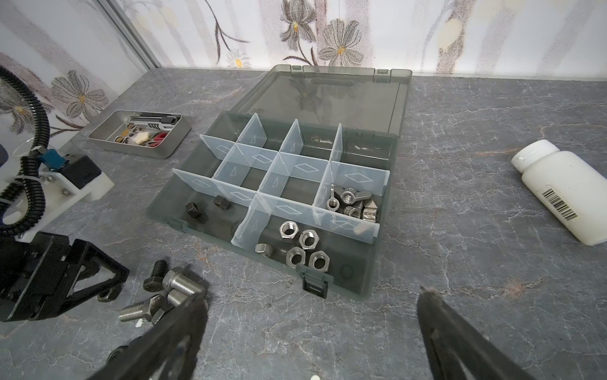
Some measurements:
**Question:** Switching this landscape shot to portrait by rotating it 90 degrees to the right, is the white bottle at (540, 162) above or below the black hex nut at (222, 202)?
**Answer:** below

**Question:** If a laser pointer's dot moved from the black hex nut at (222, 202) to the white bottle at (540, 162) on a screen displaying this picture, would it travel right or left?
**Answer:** right

